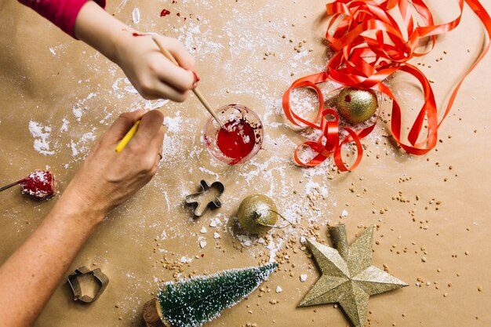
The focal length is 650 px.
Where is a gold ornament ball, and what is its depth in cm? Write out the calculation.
Position in the image: (356, 104)
Opposite edges: (336, 104), (377, 104)
Apparent size = 377 - 336 = 41 px
Actual size ~ 5.9 cm
Depth = focal length * actual size / apparent size = 650 * 5.9 / 41 = 93.5 cm
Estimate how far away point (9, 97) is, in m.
0.961
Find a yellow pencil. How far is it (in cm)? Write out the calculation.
Position in the image: (128, 136)
Opposite edges: (116, 151), (140, 120)
Apparent size = sqrt((140 - 116)**2 + (151 - 120)**2) = 39 px
Actual size ~ 4.7 cm
Depth = focal length * actual size / apparent size = 650 * 4.7 / 39 = 78.3 cm
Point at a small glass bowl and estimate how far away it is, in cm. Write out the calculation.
Position in the image: (226, 118)
Opposite edges: (209, 151), (254, 113)
Apparent size = sqrt((254 - 209)**2 + (151 - 113)**2) = 59 px
Actual size ~ 8.8 cm
Depth = focal length * actual size / apparent size = 650 * 8.8 / 59 = 96.9 cm
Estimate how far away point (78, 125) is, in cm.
96.3
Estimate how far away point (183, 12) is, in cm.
98.0
